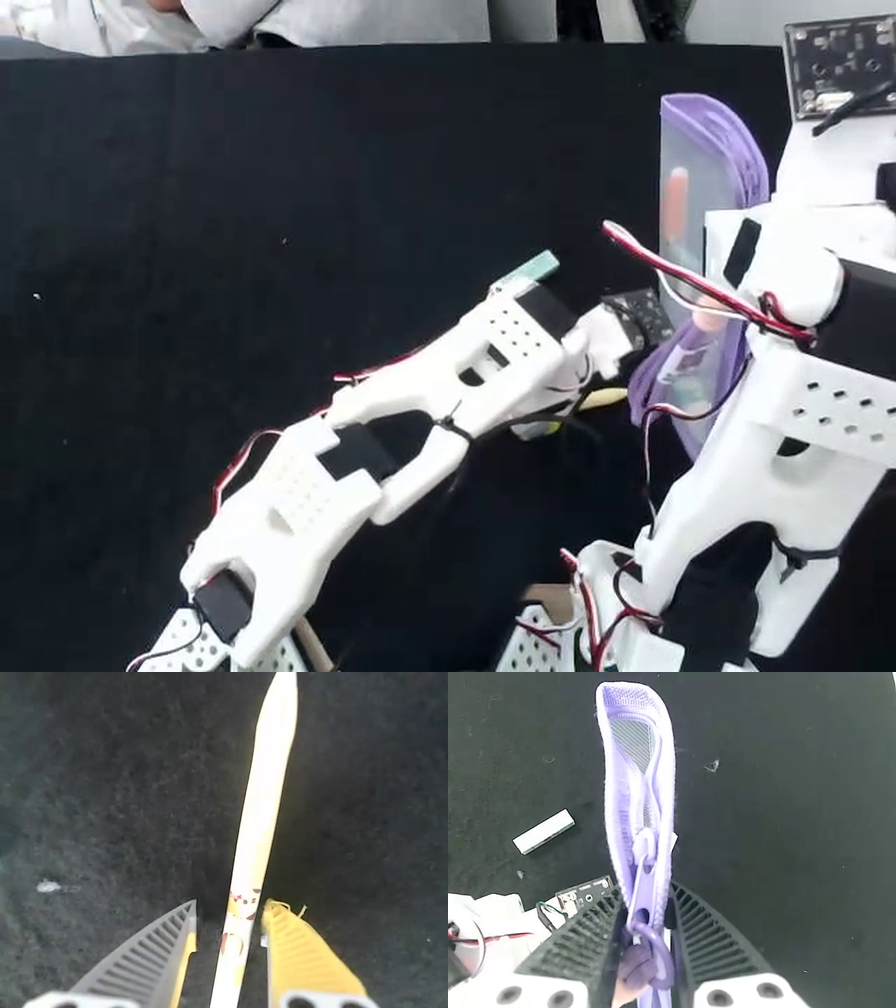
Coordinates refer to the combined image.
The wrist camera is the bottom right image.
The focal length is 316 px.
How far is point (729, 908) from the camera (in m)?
0.341
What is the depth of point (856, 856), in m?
0.378
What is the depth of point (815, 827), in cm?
37.8
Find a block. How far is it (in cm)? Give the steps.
Pixel: (543, 830)
Edges: (517, 848), (571, 816)
Apparent size = sqrt((571 - 517)^2 + (848 - 816)^2) = 63 px
Physical size: about 6.0 cm
Distance from the camera = focal length * physical size / apparent size = 316 * 6.0 / 63 = 30.1 cm
